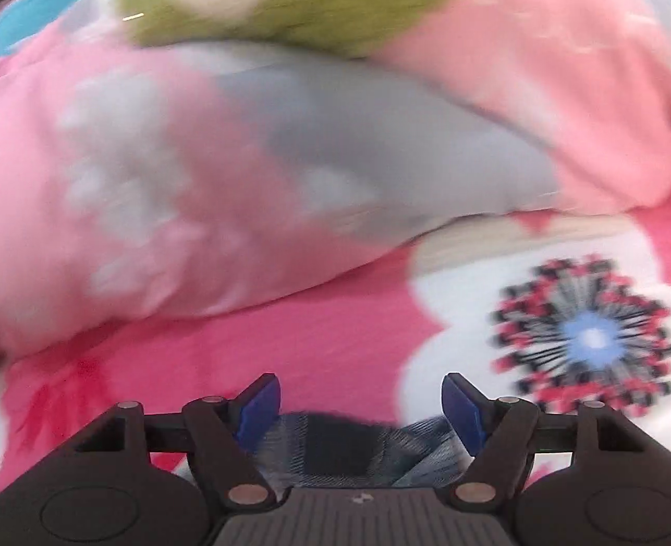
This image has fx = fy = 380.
- sensor-to-spot at pixel (279, 162) distance: 18.1 cm
- the spot at pixel (65, 278) camera depth: 20.2 cm
- the spot at pixel (107, 203) minus the spot at pixel (492, 95) depth: 2.7 cm
- the spot at pixel (602, 207) depth from viewpoint: 20.5 cm
- viewer distance to the spot at pixel (141, 151): 17.8 cm
